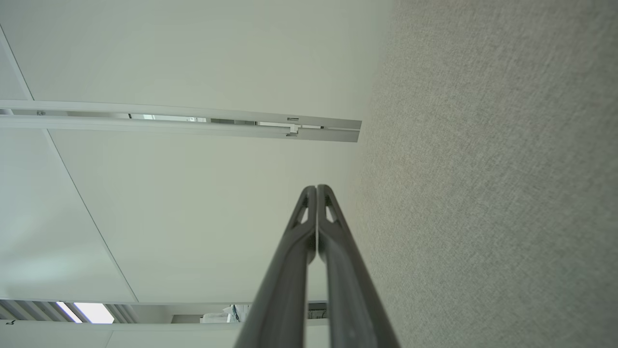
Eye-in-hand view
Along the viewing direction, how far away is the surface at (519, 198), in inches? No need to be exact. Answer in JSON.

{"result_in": 5}

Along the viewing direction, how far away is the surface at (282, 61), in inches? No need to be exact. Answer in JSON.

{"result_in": 26}

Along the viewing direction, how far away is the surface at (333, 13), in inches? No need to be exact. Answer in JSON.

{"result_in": 24}

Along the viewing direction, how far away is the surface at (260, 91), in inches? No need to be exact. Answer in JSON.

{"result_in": 28}

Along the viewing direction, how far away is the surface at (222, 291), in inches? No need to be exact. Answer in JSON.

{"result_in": 49}

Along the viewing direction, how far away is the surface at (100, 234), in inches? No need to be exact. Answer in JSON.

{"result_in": 39}

